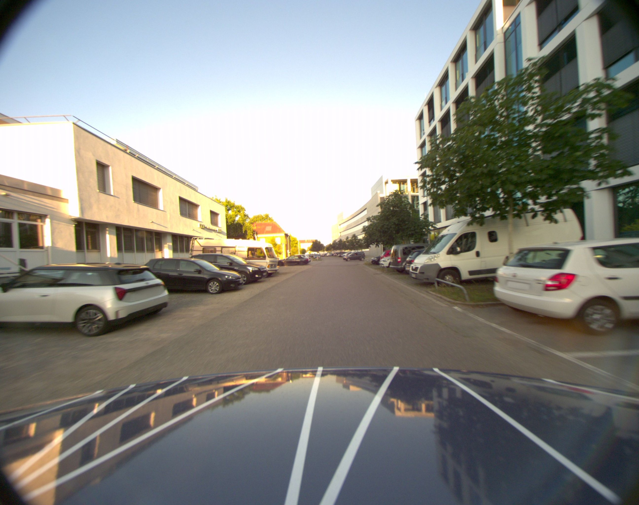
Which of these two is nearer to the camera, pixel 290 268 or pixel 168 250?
pixel 168 250

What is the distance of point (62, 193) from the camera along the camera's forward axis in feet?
36.2

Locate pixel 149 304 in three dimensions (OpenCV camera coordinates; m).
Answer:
(-4.17, 1.20, 5.45)

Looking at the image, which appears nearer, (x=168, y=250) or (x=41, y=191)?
(x=41, y=191)

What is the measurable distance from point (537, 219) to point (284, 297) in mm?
8549

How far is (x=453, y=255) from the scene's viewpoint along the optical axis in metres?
7.95

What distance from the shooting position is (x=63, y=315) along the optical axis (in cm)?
448

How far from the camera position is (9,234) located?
31.6 feet

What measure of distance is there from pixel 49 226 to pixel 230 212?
96.9 ft

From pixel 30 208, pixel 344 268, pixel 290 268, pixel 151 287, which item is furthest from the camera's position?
pixel 290 268

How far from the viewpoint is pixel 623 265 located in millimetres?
3664

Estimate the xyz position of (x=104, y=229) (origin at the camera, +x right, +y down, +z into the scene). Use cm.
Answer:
(-1277, -147, 1324)

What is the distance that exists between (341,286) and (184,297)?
6.90 m

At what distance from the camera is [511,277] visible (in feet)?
14.8

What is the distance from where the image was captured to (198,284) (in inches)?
359

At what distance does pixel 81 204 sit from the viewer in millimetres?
11406

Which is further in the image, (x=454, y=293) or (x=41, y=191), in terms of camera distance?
(x=41, y=191)

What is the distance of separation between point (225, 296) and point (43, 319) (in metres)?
5.24

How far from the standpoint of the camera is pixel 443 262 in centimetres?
804

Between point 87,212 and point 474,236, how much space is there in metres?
18.1

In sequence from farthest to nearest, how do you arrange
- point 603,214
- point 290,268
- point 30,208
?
point 290,268 → point 30,208 → point 603,214

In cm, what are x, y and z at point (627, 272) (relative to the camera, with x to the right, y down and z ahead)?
(486, 27, 356)

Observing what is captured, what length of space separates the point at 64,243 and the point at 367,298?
1452 centimetres
